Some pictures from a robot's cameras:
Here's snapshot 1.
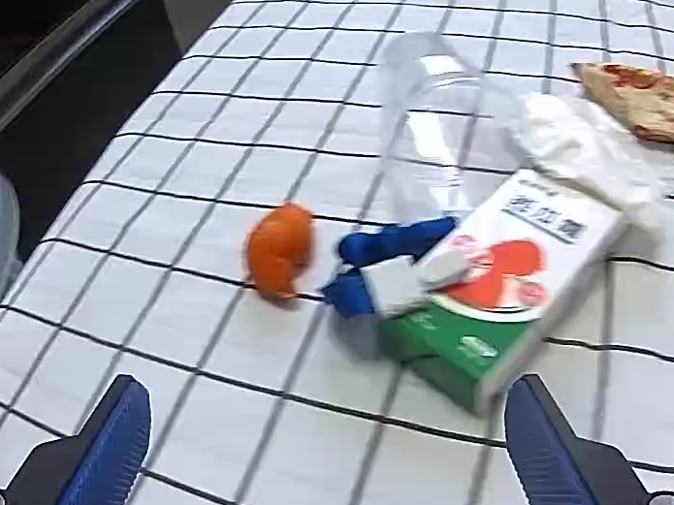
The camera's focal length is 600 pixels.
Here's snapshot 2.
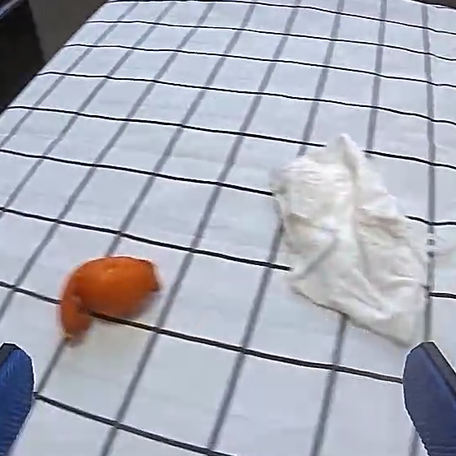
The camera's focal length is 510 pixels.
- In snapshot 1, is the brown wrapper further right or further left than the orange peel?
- Right
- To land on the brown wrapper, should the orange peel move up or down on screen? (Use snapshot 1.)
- Up
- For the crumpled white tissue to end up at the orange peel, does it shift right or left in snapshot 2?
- Left
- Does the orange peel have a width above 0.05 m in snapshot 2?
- No
